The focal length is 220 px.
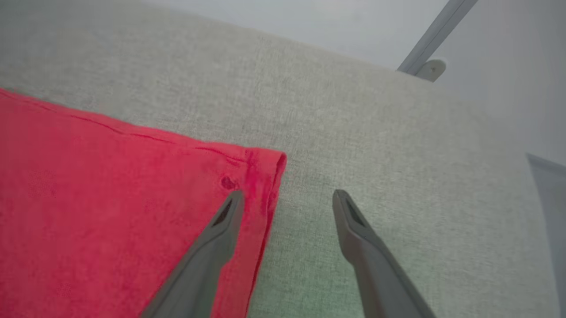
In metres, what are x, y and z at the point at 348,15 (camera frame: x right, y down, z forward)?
(0.096, -0.215, 0.324)

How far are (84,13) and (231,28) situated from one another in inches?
5.34

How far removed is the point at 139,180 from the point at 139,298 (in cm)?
6.3

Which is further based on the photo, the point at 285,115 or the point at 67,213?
the point at 285,115

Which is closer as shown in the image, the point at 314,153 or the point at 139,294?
the point at 139,294

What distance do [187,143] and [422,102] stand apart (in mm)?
212

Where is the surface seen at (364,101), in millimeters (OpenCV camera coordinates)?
(71, -51, 195)

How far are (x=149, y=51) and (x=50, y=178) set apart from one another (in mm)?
119

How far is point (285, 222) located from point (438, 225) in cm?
11.3

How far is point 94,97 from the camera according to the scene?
0.153 metres

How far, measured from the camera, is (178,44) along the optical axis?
18.7 centimetres

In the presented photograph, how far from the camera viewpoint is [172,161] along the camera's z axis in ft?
0.454

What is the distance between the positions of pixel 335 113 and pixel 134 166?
150 mm

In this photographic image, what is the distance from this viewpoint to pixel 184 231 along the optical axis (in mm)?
123

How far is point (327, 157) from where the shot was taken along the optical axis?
0.163m

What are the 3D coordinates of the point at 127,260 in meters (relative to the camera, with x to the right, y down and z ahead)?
(-0.083, 0.055, 0.115)

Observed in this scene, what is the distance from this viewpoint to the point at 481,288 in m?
0.144

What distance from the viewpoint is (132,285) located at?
0.364 feet

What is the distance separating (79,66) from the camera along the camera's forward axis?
0.534 ft

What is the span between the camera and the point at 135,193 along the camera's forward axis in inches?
5.02
